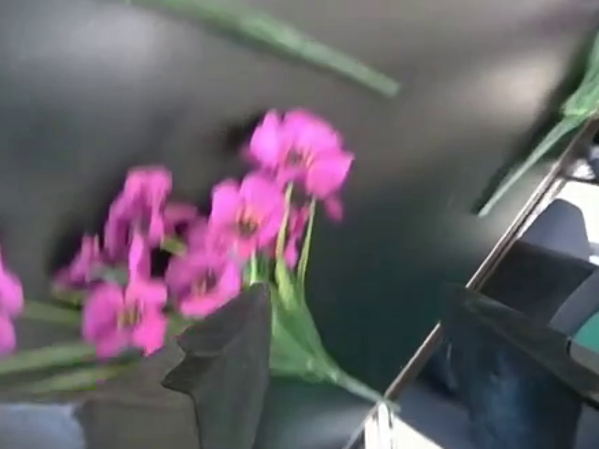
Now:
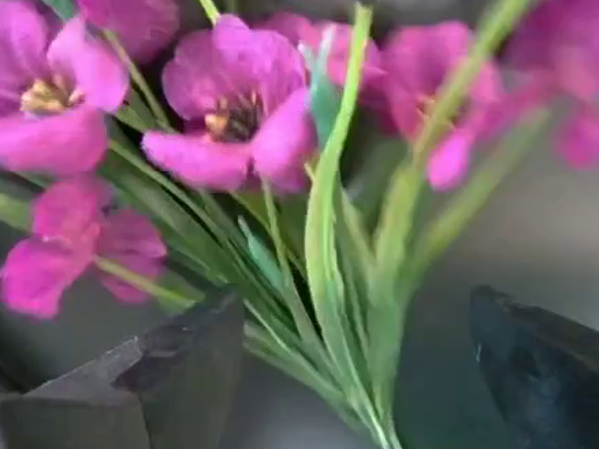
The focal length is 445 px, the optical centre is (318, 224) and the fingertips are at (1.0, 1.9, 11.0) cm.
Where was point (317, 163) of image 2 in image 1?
[249, 269]
